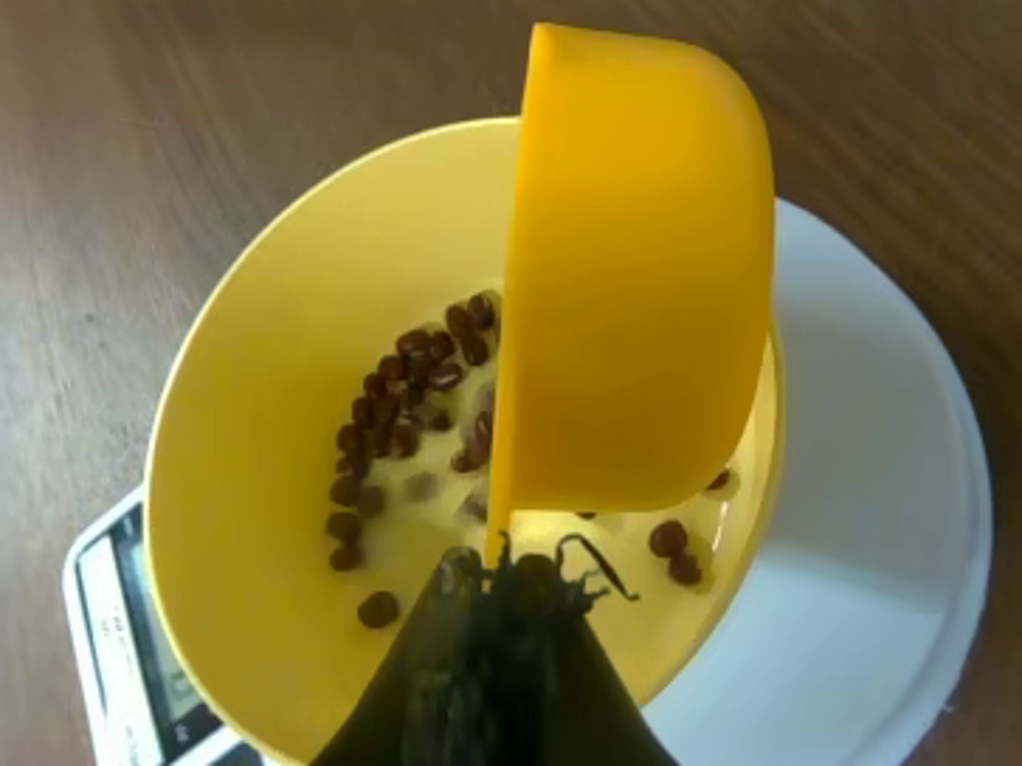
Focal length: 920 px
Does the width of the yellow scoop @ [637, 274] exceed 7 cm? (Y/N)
N
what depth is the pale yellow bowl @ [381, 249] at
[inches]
8 in
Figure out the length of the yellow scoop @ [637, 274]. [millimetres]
56 mm
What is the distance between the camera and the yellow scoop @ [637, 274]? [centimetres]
9 cm
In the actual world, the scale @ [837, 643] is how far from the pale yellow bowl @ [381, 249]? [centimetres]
12 cm
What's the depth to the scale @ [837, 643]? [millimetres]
161 mm
